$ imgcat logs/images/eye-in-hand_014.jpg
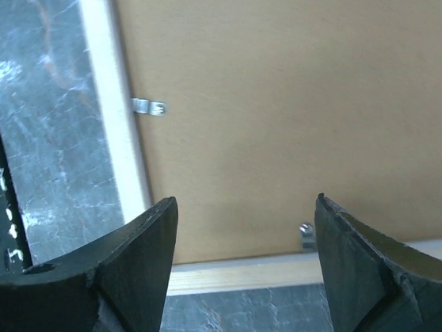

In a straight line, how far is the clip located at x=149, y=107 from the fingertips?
90 mm
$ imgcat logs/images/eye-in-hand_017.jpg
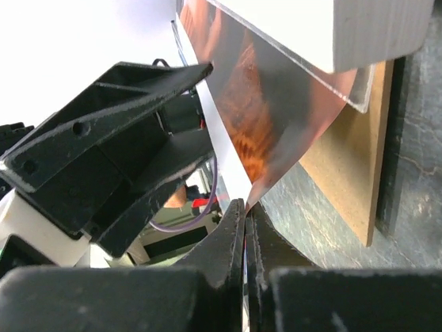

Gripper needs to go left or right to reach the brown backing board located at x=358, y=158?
right
